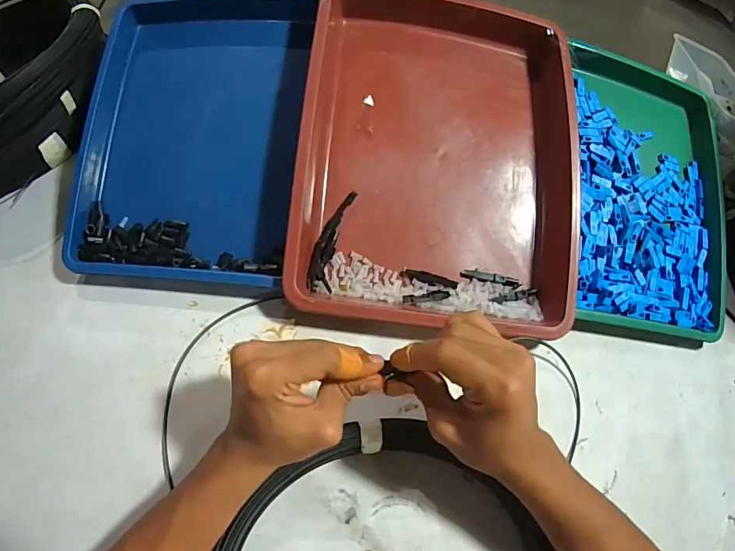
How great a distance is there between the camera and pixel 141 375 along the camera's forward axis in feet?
1.267

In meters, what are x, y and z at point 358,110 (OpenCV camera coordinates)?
(-0.006, -0.169, 0.471)

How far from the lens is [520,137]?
19.33 inches

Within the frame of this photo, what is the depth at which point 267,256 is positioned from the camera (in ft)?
1.497

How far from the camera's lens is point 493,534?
350 mm

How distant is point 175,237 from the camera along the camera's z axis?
441mm

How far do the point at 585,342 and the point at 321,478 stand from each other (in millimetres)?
293

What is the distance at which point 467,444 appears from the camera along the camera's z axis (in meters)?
0.290

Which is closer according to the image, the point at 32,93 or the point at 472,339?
the point at 472,339

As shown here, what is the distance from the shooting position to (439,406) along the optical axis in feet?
0.984

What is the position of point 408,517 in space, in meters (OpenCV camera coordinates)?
(0.037, 0.195, 0.357)

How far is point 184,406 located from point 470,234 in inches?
12.26

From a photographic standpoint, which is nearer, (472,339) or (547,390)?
(472,339)

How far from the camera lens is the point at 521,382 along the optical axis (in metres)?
0.273

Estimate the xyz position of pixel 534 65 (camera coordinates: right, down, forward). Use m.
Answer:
(0.195, -0.245, 0.497)

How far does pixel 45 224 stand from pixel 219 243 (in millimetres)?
221

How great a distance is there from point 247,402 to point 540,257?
0.324 metres

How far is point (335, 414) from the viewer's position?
0.295 meters

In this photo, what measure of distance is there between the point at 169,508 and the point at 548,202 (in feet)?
1.420

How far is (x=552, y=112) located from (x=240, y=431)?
432 mm
